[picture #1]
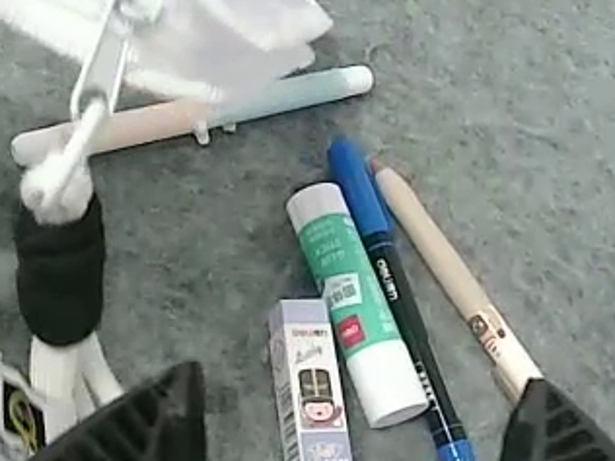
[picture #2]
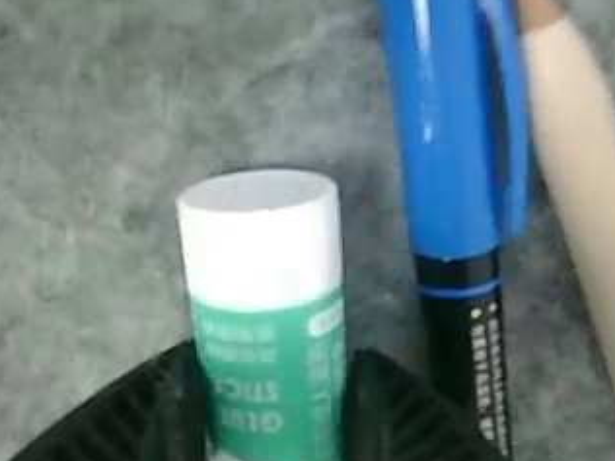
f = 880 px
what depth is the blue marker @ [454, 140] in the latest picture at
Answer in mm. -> 116 millimeters
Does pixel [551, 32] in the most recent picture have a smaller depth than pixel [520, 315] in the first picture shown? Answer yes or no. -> Yes
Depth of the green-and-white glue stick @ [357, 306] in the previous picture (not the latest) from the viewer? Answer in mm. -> 277 millimeters
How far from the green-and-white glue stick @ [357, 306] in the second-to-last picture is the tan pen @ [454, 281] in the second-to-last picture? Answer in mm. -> 45 millimeters
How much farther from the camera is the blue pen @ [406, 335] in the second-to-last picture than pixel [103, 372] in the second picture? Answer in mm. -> 152 millimeters
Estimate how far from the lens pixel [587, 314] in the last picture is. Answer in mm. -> 133 millimeters
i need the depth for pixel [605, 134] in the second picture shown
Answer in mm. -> 118 millimeters
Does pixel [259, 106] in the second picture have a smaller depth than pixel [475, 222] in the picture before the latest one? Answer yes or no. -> Yes
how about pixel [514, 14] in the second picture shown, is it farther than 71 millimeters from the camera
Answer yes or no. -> Yes
